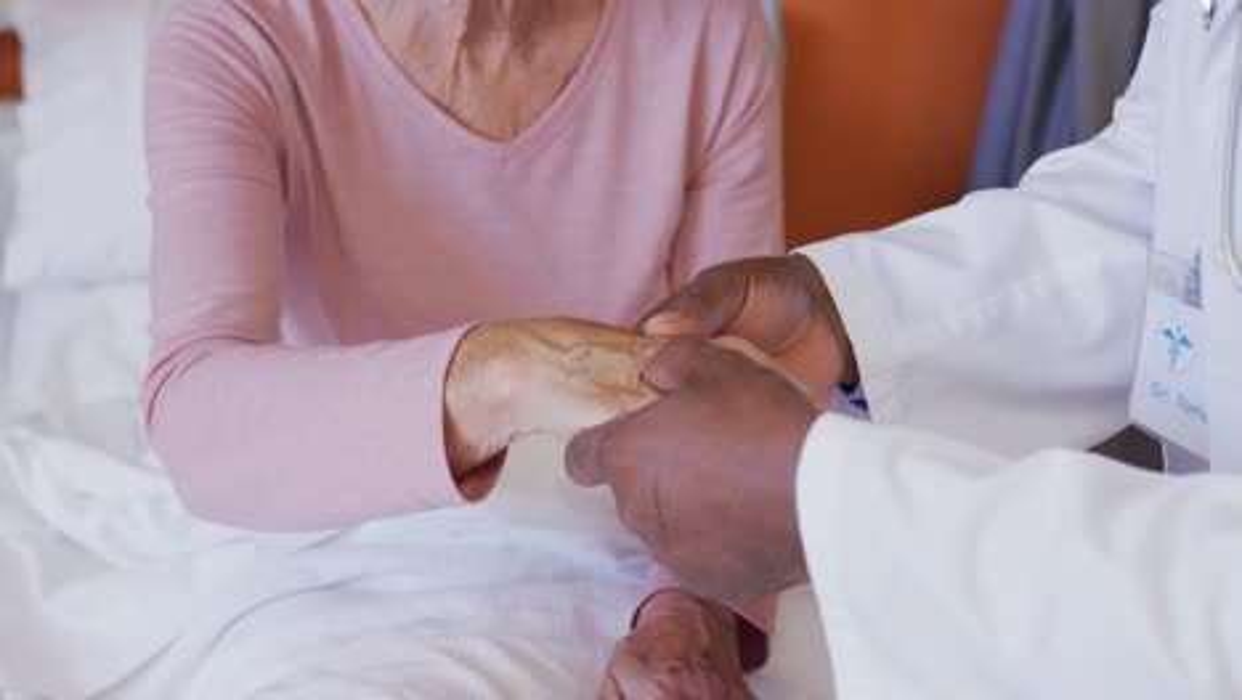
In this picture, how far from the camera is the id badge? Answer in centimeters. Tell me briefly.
That's 102.4 centimeters.

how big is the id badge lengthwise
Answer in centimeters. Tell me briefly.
Estimated 9.5 centimeters.

